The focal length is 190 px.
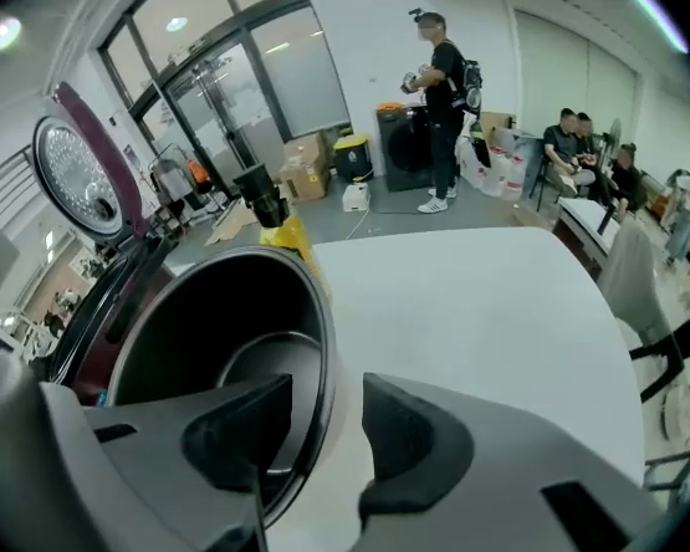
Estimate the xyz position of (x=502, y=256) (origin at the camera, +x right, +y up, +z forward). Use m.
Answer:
(0.269, 0.034, 0.272)

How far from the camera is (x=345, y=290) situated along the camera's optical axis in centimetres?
29.8

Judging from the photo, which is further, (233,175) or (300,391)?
(233,175)

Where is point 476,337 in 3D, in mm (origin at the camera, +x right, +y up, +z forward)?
(167, -76, 207)

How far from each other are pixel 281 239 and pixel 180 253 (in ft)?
11.466

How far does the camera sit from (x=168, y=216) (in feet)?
8.947

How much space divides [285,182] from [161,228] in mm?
3018

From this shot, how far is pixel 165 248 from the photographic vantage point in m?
0.211

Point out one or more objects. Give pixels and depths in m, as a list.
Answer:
- pot (234, 316): 0.219 m

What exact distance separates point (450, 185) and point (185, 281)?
2011 millimetres

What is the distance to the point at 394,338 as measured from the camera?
9.09 inches

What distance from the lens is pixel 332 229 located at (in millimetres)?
1767

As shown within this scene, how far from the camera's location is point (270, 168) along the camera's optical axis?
272.3cm

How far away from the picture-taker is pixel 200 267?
0.173 metres

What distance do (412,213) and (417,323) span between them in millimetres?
1656

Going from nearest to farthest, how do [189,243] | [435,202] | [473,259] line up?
[473,259] → [435,202] → [189,243]

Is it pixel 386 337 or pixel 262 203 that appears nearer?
pixel 262 203

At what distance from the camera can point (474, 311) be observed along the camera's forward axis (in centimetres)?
22.9
